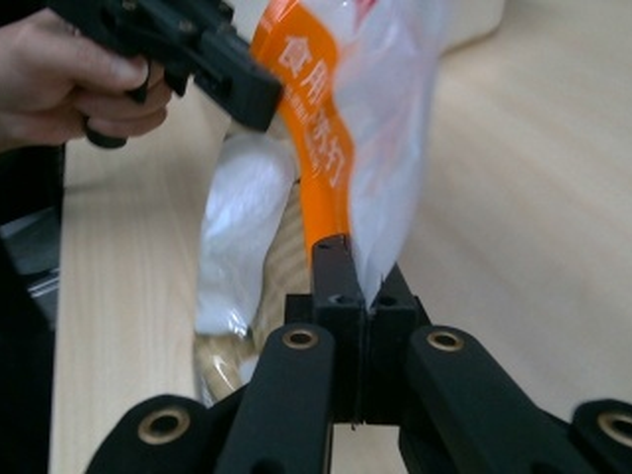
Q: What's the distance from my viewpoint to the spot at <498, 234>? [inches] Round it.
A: around 9 inches
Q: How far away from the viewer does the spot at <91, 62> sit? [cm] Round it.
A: around 19 centimeters
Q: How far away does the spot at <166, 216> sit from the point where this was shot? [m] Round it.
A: around 0.29 meters
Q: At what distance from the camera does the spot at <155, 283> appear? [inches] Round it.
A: around 10 inches
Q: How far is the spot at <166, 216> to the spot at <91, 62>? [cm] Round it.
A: around 12 centimeters
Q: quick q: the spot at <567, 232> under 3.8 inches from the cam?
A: no
